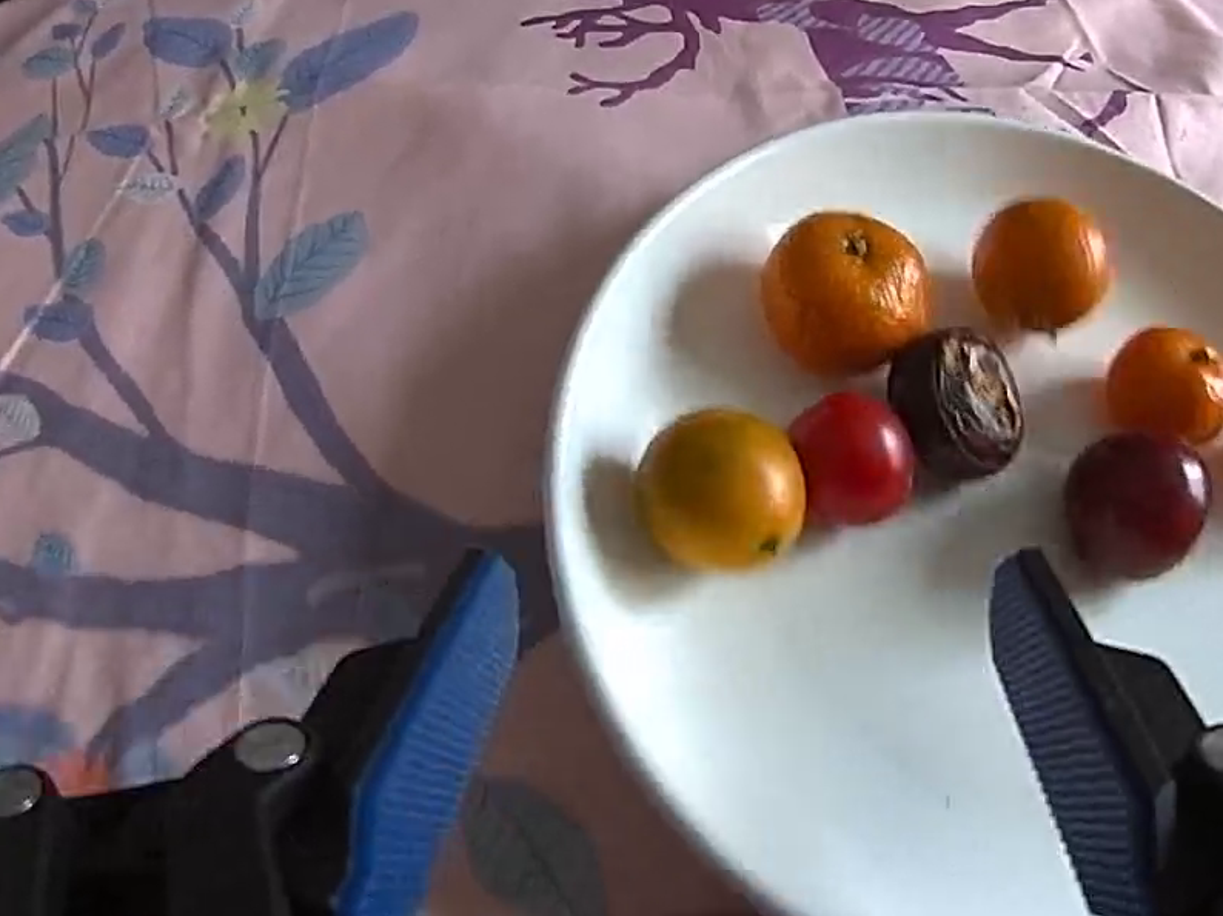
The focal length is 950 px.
The gripper is over the orange at pixel column 1040, row 260 and must go to the yellow-orange fruit at pixel column 723, row 488. Which way across the image should it move, right or left?

Left.

If someone viewed this photo upside down, would the orange at pixel column 1040, row 260 look higher than the yellow-orange fruit at pixel column 723, row 488 to them?

No.

Were the orange at pixel column 1040, row 260 exchanged with an item placed at the very middle of the picture, in which direction, left or right, would the item be carried?

Right.

